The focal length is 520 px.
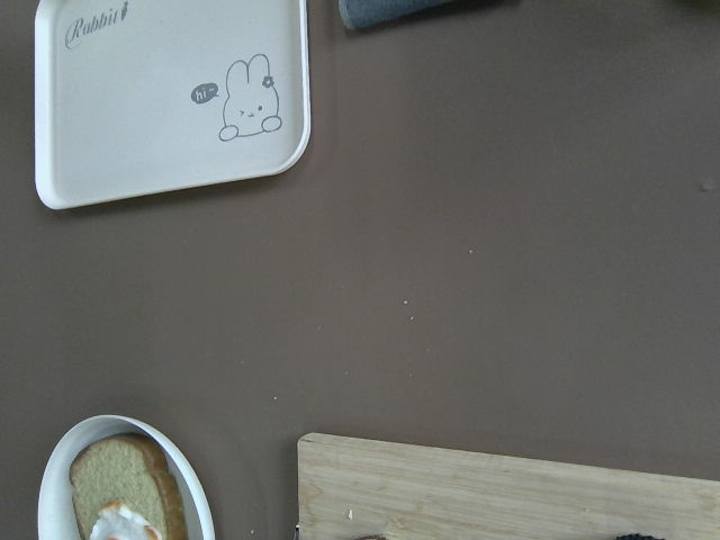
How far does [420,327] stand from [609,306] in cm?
11.3

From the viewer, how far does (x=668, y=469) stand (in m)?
0.277

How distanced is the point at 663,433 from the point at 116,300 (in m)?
0.430

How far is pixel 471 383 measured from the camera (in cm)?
32.5

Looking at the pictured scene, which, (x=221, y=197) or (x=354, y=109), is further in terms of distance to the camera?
(x=221, y=197)

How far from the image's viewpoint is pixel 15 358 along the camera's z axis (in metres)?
0.529

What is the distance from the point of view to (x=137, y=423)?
41.7 cm

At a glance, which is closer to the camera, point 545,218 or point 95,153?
point 545,218

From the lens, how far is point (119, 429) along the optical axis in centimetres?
44.1

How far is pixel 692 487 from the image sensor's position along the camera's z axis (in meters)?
0.261

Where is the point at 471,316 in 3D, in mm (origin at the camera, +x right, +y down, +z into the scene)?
(69, 30, 327)

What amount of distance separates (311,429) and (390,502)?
3.09 inches

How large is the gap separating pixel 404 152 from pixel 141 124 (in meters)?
0.252

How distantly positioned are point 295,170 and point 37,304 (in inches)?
12.59

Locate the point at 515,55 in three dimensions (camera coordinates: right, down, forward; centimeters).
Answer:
(9.5, -13.1, 32.0)

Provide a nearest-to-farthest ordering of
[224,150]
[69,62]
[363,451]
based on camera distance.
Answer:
[363,451] → [224,150] → [69,62]

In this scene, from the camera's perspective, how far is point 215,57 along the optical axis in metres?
0.421

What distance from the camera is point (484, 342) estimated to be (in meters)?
0.323

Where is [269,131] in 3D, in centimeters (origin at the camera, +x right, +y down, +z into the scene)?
(-7.0, -10.5, 39.6)

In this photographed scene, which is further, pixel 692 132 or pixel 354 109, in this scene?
pixel 354 109

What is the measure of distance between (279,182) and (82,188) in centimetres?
22.2

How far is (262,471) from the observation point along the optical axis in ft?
1.288

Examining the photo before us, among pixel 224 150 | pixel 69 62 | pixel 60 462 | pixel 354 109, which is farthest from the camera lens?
pixel 69 62
